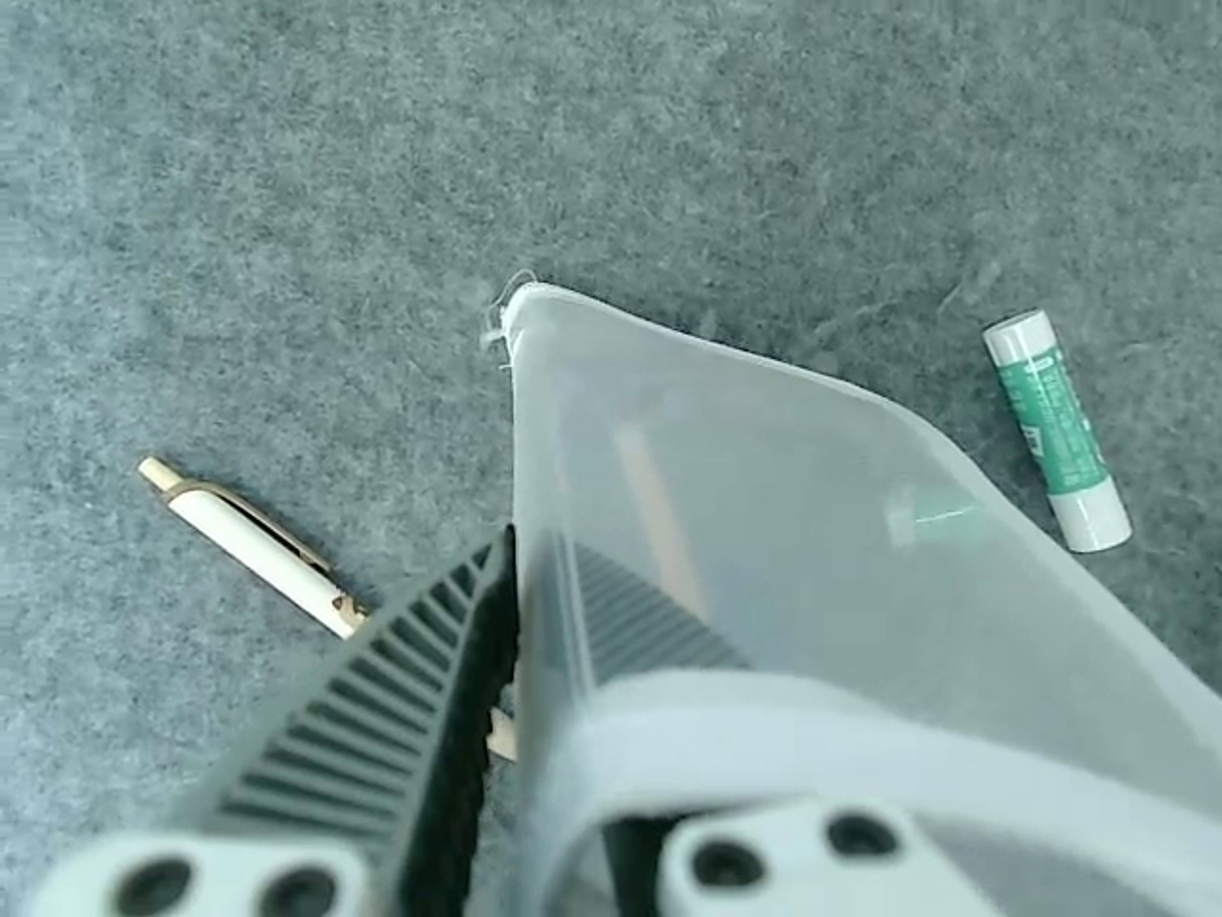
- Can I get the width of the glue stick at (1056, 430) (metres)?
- About 0.020 m
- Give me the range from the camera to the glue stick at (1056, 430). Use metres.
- About 0.263 m
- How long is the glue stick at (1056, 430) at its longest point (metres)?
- About 0.077 m
